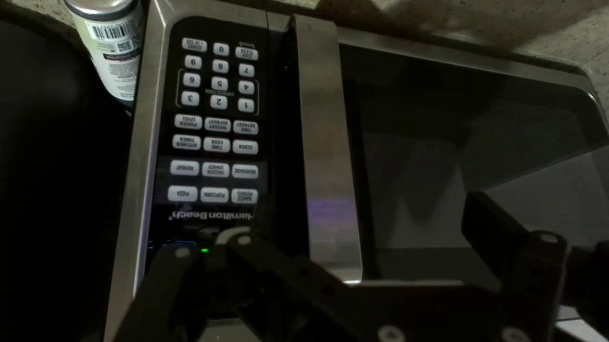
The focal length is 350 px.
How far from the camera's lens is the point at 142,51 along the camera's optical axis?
0.24m

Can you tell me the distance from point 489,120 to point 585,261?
23.6cm

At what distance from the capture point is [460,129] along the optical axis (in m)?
0.31

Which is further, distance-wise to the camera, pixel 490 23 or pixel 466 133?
pixel 490 23

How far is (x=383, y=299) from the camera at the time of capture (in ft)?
0.28

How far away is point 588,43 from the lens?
1.303 feet

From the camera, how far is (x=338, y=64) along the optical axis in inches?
9.56

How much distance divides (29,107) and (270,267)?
1.017 feet

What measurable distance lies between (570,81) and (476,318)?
40.9cm

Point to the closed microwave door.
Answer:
(418, 128)

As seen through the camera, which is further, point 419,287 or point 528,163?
point 528,163

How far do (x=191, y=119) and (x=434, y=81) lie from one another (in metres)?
0.21

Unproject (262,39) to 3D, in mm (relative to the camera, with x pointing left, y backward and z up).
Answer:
(35, -273, 104)

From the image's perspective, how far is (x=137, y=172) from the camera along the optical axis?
0.21m

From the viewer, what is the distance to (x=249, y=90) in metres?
0.25

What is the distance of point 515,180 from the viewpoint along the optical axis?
31.0 cm

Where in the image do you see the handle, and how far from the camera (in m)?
(328, 142), 0.217 m

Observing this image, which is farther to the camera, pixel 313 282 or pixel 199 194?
pixel 199 194

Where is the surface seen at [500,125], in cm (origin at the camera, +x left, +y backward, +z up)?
(-18.1, -32.6, 4.4)
